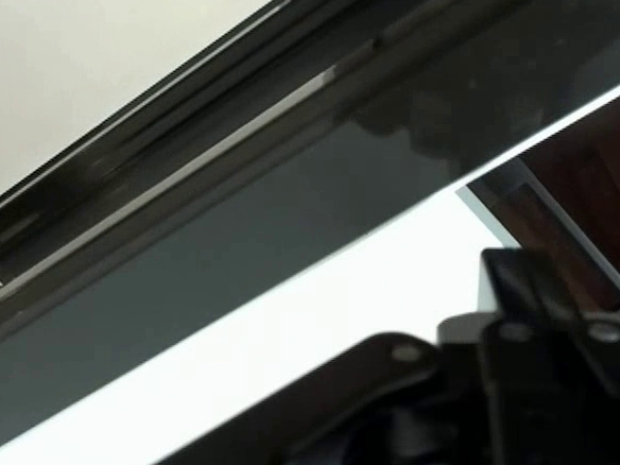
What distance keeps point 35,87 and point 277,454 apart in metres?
0.46

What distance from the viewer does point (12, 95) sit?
511mm

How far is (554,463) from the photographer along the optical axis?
3.45 inches

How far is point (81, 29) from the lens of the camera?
486mm

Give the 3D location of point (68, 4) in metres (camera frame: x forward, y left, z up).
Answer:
(0.480, 0.144, 0.137)

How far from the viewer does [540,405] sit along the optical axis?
0.10 meters

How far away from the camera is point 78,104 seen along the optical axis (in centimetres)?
51.0

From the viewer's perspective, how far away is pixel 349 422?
0.343 feet

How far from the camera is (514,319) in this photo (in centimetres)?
13.1

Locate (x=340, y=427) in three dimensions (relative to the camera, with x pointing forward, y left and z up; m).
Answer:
(0.103, -0.004, -0.026)

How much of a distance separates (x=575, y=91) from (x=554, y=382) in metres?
0.07

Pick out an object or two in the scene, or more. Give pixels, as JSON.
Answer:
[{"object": "door", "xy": [240, 250]}]

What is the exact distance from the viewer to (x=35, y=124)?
1.703 ft

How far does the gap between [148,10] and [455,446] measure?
407mm
